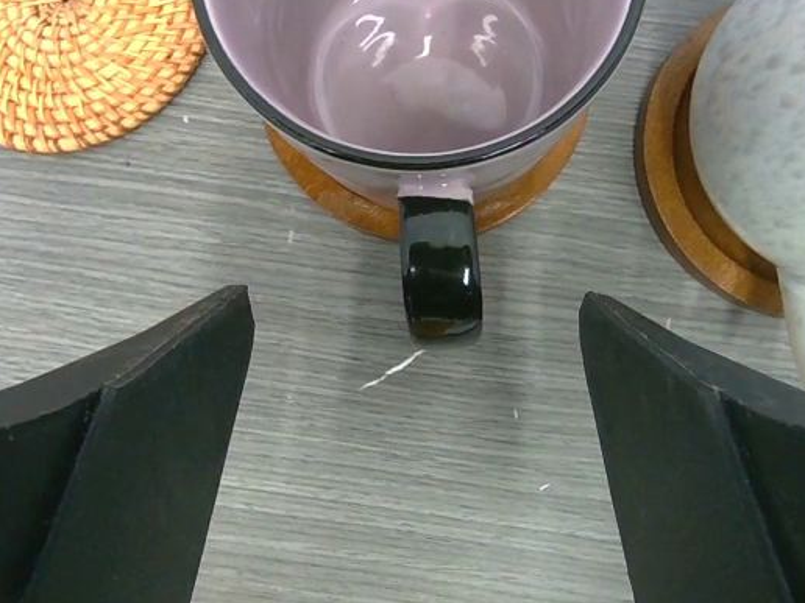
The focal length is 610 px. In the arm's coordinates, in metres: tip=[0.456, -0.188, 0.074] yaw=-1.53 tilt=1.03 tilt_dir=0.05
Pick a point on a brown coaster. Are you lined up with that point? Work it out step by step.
Brown coaster: at (372, 218)
Going straight down, the gripper lands at: (414, 302)
Offset right in the image ~ -0.014 m
Offset up in the image ~ 0.028 m
Image right, in the arm's axes = (cos(yaw), sin(yaw)) = (cos(-1.53), sin(-1.53)) = (0.041, -0.999)
Image up, in the arm's axes = (-sin(yaw), cos(yaw)) = (0.999, 0.041)
Move = offset right * image right + offset up * image up = -0.014 * (0.041, -0.999) + 0.028 * (0.999, 0.041) = (0.027, 0.015) m
New position = tip + move = (0.456, -0.188) + (0.027, 0.015) = (0.483, -0.173) m
Distance to move = sqrt(0.027**2 + 0.015**2) = 0.031 m
Lined up (within 0.02 m)? 0.031 >= 0.02, so no
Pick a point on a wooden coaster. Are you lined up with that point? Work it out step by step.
Wooden coaster: at (688, 223)
Going straight down, the gripper lands at: (414, 302)
Offset right in the image ~ 0.086 m
Offset up in the image ~ 0.027 m
Image right, in the arm's axes = (cos(yaw), sin(yaw)) = (cos(-1.53), sin(-1.53)) = (0.041, -0.999)
Image up, in the arm's axes = (-sin(yaw), cos(yaw)) = (0.999, 0.041)
Move = offset right * image right + offset up * image up = 0.086 * (0.041, -0.999) + 0.027 * (0.999, 0.041) = (0.030, -0.085) m
New position = tip + move = (0.456, -0.188) + (0.030, -0.085) = (0.486, -0.273) m
Distance to move = sqrt(0.030**2 + (-0.085)**2) = 0.090 m
Lined up (within 0.02 m)? 0.090 >= 0.02, so no
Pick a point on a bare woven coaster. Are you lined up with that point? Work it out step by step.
Bare woven coaster: at (64, 35)
Going straight down, the gripper lands at: (414, 302)
Offset right in the image ~ -0.122 m
Offset up in the image ~ 0.092 m
Image right, in the arm's axes = (cos(yaw), sin(yaw)) = (cos(-1.53), sin(-1.53)) = (0.041, -0.999)
Image up, in the arm's axes = (-sin(yaw), cos(yaw)) = (0.999, 0.041)
Move = offset right * image right + offset up * image up = -0.122 * (0.041, -0.999) + 0.092 * (0.999, 0.041) = (0.087, 0.126) m
New position = tip + move = (0.456, -0.188) + (0.087, 0.126) = (0.543, -0.062) m
Distance to move = sqrt(0.087**2 + 0.126**2) = 0.153 m
Lined up (within 0.02 m)? 0.153 >= 0.02, so no
